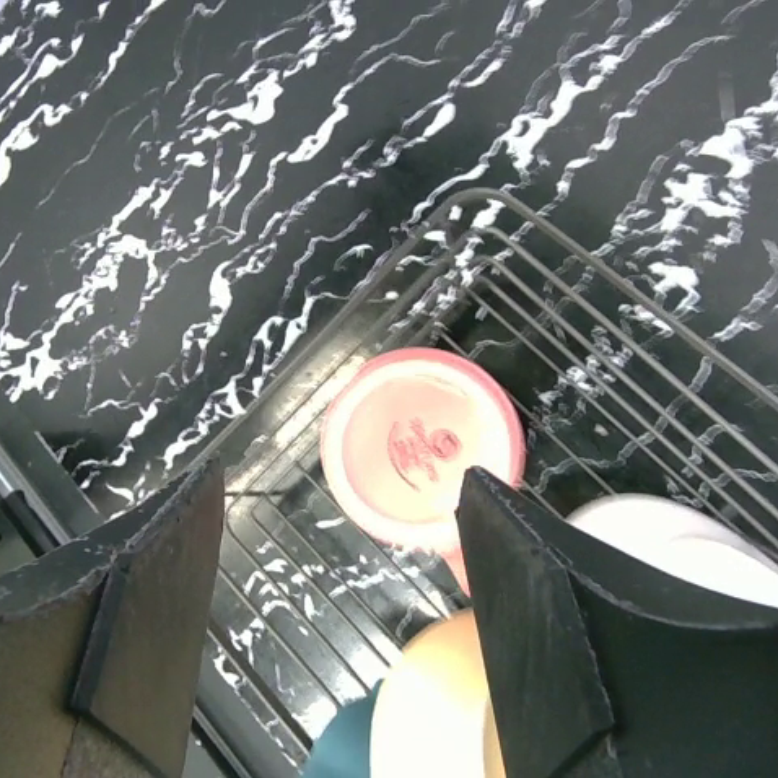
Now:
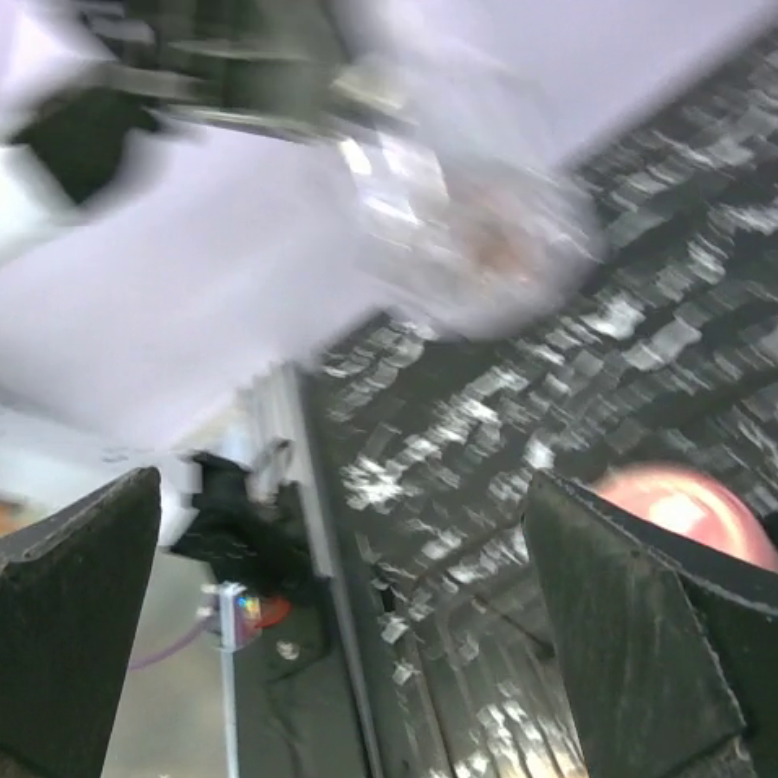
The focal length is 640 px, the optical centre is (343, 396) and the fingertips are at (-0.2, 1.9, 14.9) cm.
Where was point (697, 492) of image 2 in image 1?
[445, 375]
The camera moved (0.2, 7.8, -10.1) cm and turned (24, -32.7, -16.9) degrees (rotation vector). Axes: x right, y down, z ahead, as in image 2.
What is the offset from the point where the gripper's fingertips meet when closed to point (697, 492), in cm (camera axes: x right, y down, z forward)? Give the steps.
Match in image 1: (445, 375)
Lens distortion: small
Without the rotation = (445, 375) rotated by (-24, 32.7, 16.9) degrees = (906, 824)
Parallax in y = 824 - 492 = 332 px
Pixels from centre = 824 - 396 = 428 px
Depth = (focal length * move down - pixels from centre * move ahead) / parallax = (640 * 7.8 - 428 * (-10.1)) / 332 = (4992 - (-4322.8)) / 332 = 9314.8 / 332 = 28.1 cm
Right of the camera ~ 15.8 cm
Down from the camera ~ 4.3 cm
From the fingertips = (right, down, depth) - fingertips = (15.8, 4.3, 28.1) - (-0.2, 1.9, 14.9) = (16.0, 2.4, 13.2) cm
Between the fingers? no
